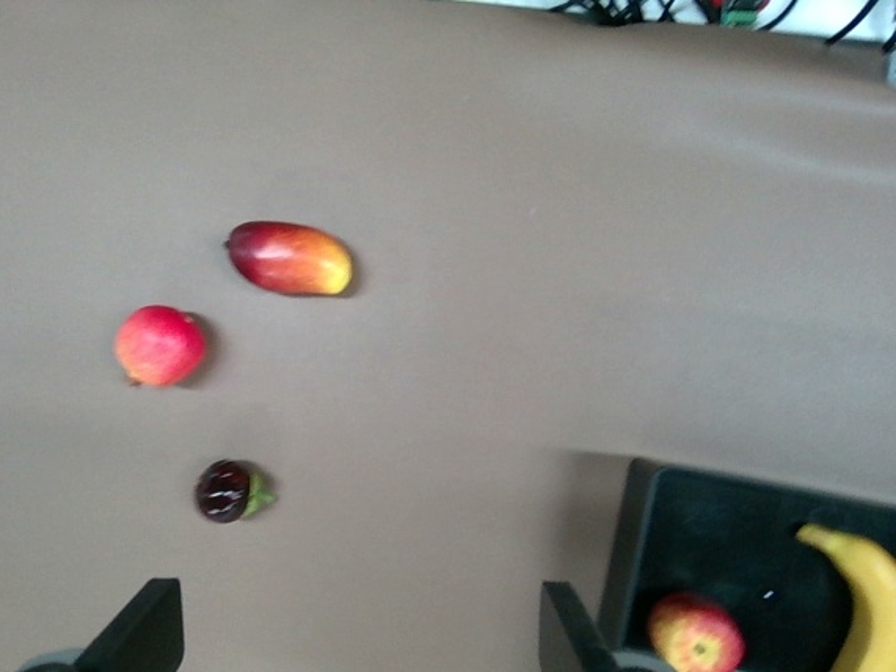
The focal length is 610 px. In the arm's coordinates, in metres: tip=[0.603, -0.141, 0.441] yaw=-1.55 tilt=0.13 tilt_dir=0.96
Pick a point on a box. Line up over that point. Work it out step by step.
Box: pixel (626, 542)
Spot straight below the gripper: (438, 441)
Error right in the picture ≈ 0.167 m
Error up in the picture ≈ -0.086 m
Picture right, in the arm's axes = (cos(yaw), sin(yaw)) = (cos(-1.55), sin(-1.55)) = (0.021, -1.000)
Picture up, in the arm's axes = (-sin(yaw), cos(yaw)) = (1.000, 0.021)
Move = error right · picture right + error up · picture up = 0.167 · (0.021, -1.000) + (-0.086) · (1.000, 0.021) = (-0.082, -0.169) m
Goal = tip + move = (0.603, -0.141) + (-0.082, -0.169) = (0.521, -0.310) m
Distance to move = √((-0.082)² + (-0.169)²) = 0.188 m
Lined up to begin with (within 0.02 m)? 0.188 ≥ 0.02, so no
